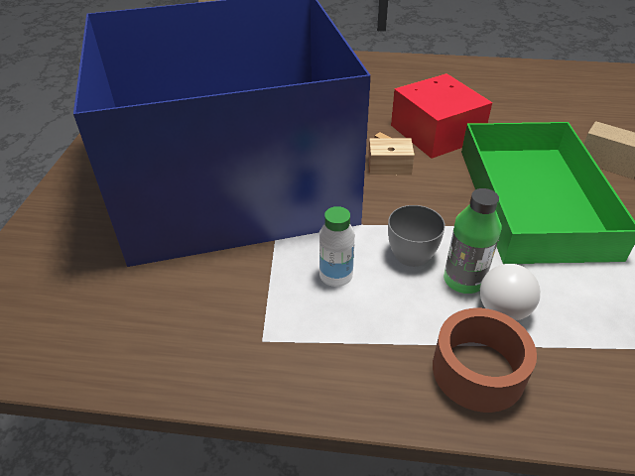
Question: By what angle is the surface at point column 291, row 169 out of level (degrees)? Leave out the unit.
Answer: 90

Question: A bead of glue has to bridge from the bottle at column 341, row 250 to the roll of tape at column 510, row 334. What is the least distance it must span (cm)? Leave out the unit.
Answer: 14.0

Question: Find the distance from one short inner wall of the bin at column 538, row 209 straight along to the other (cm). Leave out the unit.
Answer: 25.3

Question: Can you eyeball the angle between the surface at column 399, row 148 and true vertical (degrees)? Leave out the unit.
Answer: 89

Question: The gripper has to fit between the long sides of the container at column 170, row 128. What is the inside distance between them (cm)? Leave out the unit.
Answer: 27.7

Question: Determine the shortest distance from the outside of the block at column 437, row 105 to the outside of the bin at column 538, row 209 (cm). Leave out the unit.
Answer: 1.0

